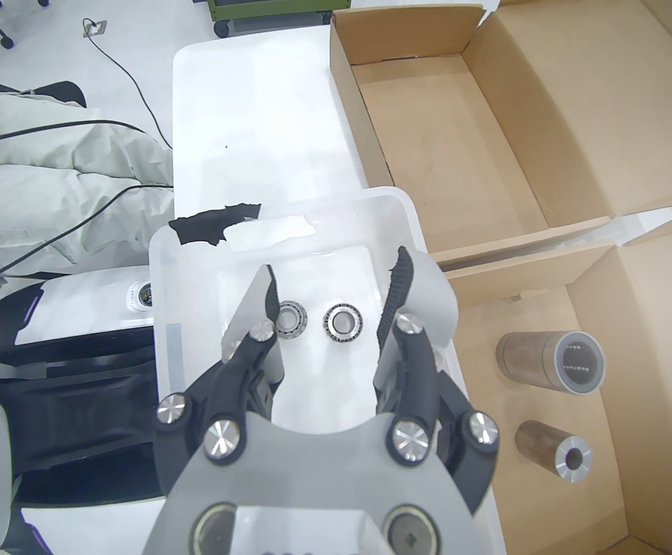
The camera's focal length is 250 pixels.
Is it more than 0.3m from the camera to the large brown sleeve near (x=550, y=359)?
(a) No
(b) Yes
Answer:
(a) No
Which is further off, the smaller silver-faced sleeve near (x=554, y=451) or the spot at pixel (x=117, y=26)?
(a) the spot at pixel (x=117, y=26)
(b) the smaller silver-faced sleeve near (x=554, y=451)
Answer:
(a) the spot at pixel (x=117, y=26)
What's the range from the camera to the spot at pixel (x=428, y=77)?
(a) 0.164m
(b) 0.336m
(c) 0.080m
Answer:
(b) 0.336m
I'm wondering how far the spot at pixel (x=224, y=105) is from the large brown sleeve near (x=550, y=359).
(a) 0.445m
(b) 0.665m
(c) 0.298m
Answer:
(a) 0.445m
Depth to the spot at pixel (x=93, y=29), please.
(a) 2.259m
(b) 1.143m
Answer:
(b) 1.143m
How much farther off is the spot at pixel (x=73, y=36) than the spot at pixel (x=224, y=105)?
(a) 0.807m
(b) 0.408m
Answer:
(a) 0.807m
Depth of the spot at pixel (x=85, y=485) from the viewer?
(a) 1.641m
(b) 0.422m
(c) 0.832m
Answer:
(b) 0.422m
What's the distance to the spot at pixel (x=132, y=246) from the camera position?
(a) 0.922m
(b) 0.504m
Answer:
(b) 0.504m
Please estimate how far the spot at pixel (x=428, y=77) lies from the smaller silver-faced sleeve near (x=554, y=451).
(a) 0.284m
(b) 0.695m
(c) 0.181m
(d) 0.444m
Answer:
(d) 0.444m
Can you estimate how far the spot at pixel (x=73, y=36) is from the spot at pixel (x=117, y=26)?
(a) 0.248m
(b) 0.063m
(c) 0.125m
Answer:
(a) 0.248m
